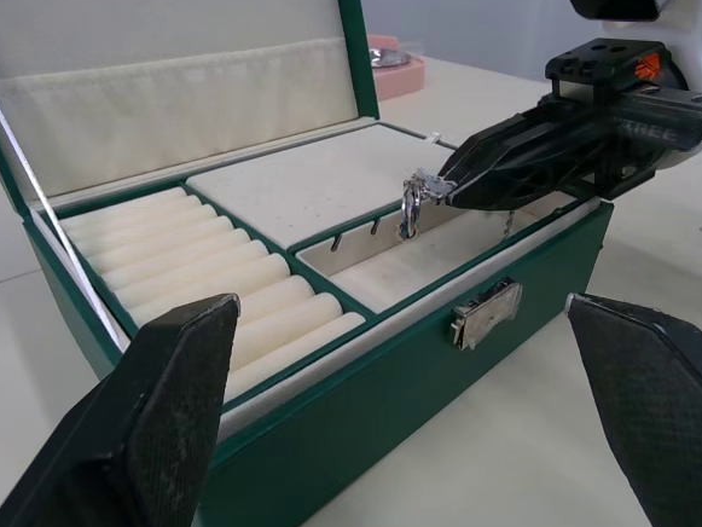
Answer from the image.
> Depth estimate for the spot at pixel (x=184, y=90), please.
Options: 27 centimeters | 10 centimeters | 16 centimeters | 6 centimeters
27 centimeters
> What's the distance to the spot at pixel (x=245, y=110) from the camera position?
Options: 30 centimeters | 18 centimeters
30 centimeters
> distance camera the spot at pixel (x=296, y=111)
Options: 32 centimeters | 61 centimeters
32 centimeters
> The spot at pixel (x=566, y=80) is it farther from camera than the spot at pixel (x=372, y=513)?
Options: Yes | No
Yes
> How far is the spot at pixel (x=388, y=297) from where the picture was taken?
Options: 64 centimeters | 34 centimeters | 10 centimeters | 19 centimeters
19 centimeters
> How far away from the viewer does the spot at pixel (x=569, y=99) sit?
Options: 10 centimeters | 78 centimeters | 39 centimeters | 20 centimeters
20 centimeters
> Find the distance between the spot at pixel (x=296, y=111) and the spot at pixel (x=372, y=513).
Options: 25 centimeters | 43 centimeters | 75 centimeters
25 centimeters
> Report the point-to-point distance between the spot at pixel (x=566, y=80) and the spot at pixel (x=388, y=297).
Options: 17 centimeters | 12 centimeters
12 centimeters
